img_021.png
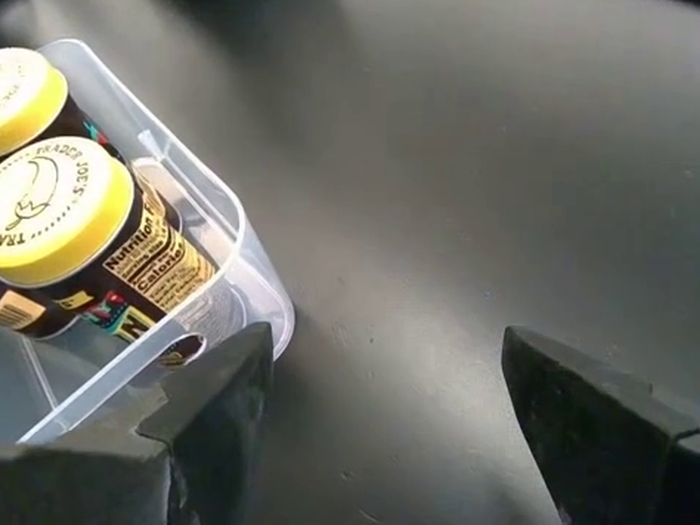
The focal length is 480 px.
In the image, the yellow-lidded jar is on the left.
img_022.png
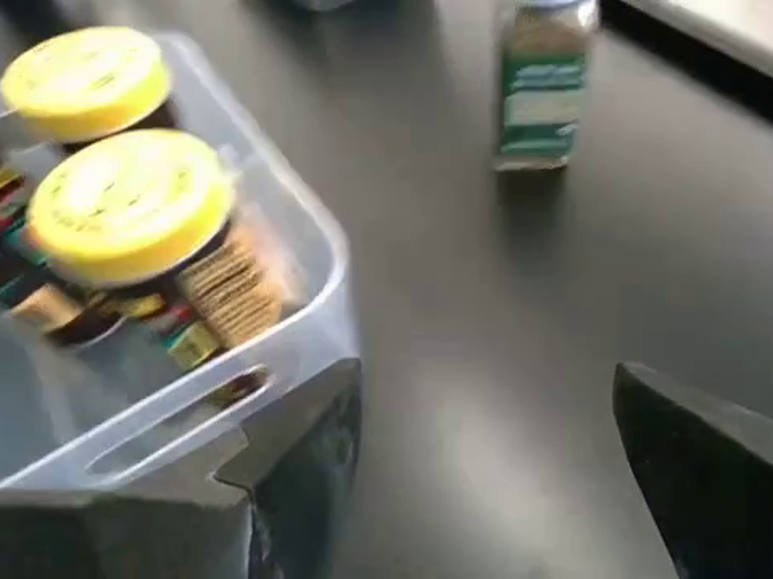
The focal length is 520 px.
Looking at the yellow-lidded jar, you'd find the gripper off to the right in this shot.
